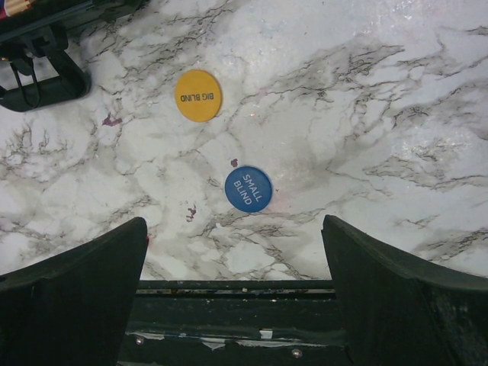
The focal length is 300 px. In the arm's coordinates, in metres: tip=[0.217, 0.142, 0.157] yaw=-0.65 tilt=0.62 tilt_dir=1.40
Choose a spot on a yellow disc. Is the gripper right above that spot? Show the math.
Yellow disc: at (197, 93)
Spot straight below the gripper: (290, 157)
Gap right in the picture ≈ -0.088 m
Gap up in the picture ≈ 0.060 m
Picture right, in the arm's axes = (cos(yaw), sin(yaw)) = (cos(-0.65), sin(-0.65)) = (0.796, -0.605)
Picture up, in the arm's axes = (-sin(yaw), cos(yaw)) = (0.605, 0.796)
Move = gap right * picture right + gap up * picture up = -0.088 * (0.796, -0.605) + 0.060 * (0.605, 0.796) = (-0.034, 0.101) m
Target = tip + move = (0.217, 0.142) + (-0.034, 0.101) = (0.183, 0.243) m
Distance to move = sqrt((-0.034)^2 + 0.101^2) = 0.107 m
Lined up (within 0.02 m)? 0.107 >= 0.02, so no
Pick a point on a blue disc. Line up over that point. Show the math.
Blue disc: at (248, 184)
Spot straight below the gripper: (290, 157)
Gap right in the picture ≈ -0.041 m
Gap up in the picture ≈ -0.029 m
Picture right, in the arm's axes = (cos(yaw), sin(yaw)) = (cos(-0.65), sin(-0.65)) = (0.796, -0.605)
Picture up, in the arm's axes = (-sin(yaw), cos(yaw)) = (0.605, 0.796)
Move = gap right * picture right + gap up * picture up = -0.041 * (0.796, -0.605) + (-0.029) * (0.605, 0.796) = (-0.050, 0.002) m
Target = tip + move = (0.217, 0.142) + (-0.050, 0.002) = (0.167, 0.144) m
Distance to move = sqrt((-0.050)^2 + 0.002^2) = 0.050 m
Already lined up (within 0.02 m)? 0.050 >= 0.02, so no
